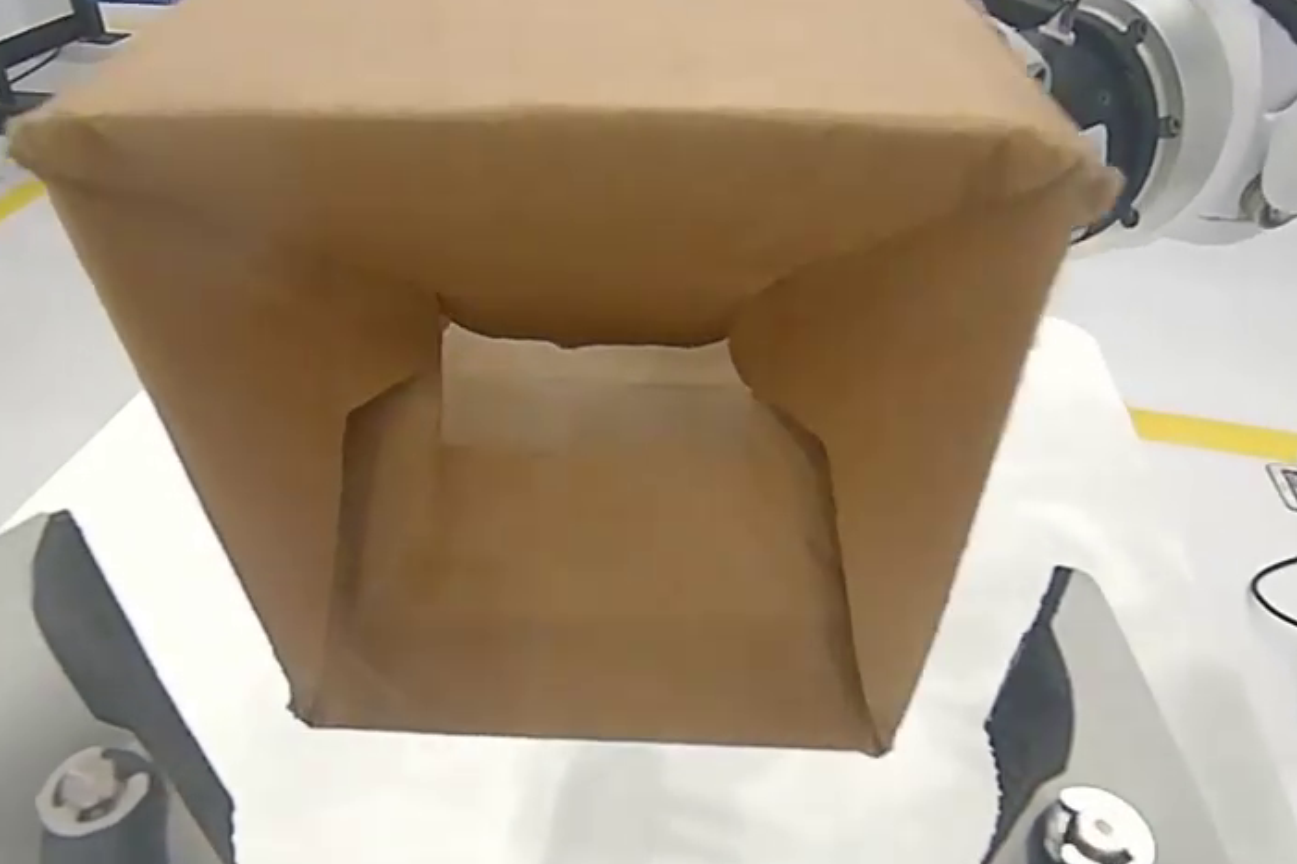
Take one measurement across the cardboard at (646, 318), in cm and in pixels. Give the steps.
True size ≈ 7.1 cm
Edge pixels: (102, 294), (1030, 335)
Apparent size = sqrt((1030 - 102)^2 + (335 - 294)^2) = 929 px
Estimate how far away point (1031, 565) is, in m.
0.457
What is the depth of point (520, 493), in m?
0.105
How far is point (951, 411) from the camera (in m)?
0.073
